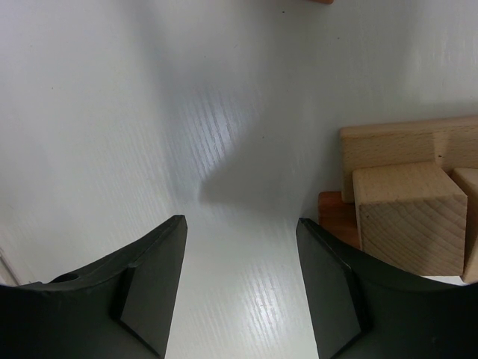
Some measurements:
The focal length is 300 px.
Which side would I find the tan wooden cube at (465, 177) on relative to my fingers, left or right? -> right
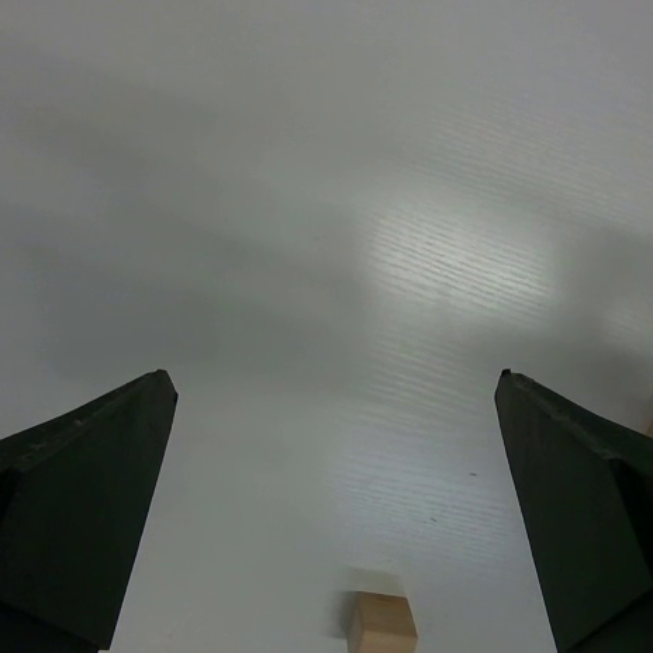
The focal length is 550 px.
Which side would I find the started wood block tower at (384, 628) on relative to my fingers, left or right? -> right
